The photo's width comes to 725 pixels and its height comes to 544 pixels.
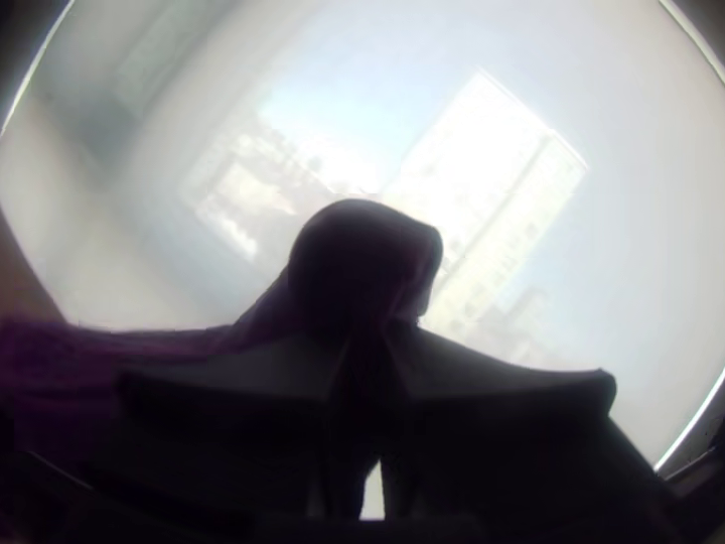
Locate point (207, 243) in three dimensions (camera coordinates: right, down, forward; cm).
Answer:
(-25.3, -4.2, 52.5)

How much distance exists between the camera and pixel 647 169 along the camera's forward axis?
46.4 cm

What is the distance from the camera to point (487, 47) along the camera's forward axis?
45.6cm

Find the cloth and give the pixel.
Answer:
[353,262]

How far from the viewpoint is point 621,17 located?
1.353 feet

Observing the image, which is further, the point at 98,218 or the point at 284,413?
the point at 98,218

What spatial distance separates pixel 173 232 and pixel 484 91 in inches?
22.26

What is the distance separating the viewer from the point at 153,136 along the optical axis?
50.3 cm

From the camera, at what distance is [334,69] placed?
476 mm

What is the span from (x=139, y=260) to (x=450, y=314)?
0.544 meters

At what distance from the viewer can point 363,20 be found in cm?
45.9

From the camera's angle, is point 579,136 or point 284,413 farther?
point 579,136

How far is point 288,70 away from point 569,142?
482mm

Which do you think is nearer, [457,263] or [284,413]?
[284,413]

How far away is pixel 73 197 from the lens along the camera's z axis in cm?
52.1

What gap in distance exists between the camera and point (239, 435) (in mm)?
39

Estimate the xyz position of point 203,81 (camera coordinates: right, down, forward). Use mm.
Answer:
(-279, -321, 486)

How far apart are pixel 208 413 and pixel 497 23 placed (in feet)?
2.130
